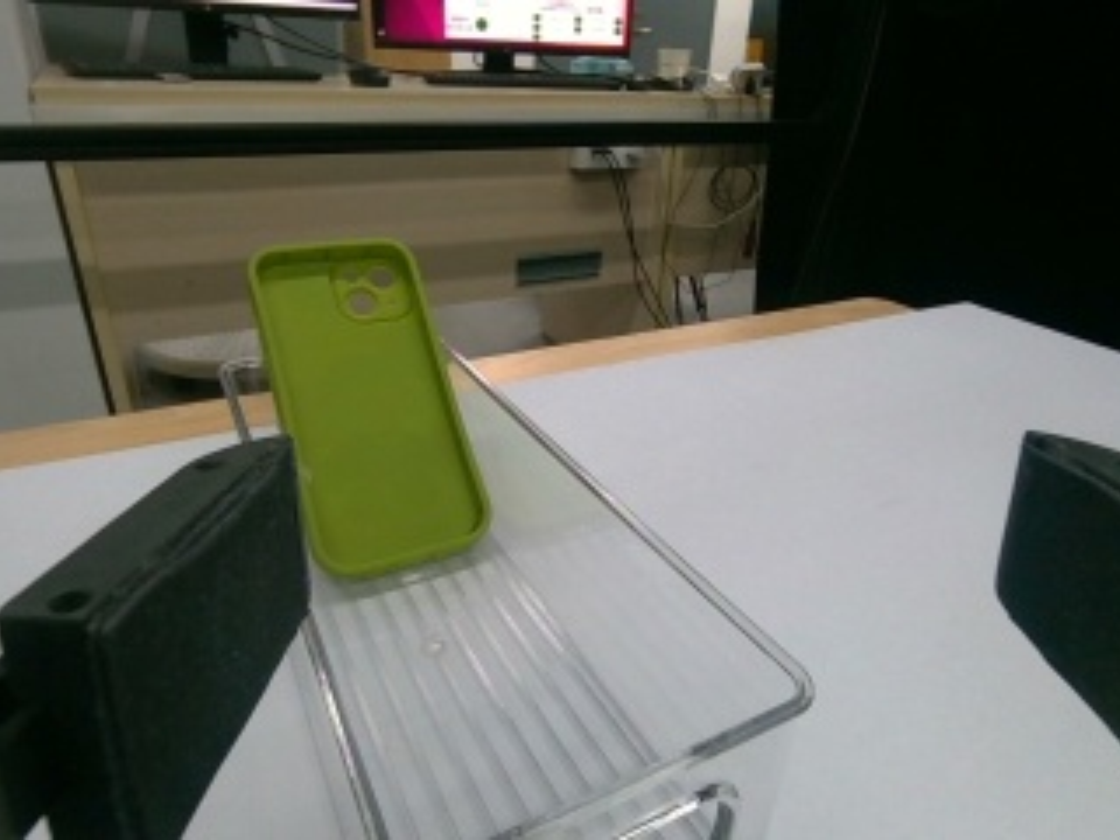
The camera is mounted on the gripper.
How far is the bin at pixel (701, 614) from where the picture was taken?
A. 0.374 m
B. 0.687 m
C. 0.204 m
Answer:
C
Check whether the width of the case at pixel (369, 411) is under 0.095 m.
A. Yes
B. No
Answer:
A
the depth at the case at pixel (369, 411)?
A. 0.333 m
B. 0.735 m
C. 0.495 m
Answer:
A
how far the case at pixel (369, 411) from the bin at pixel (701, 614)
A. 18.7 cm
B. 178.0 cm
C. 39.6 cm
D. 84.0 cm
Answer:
A
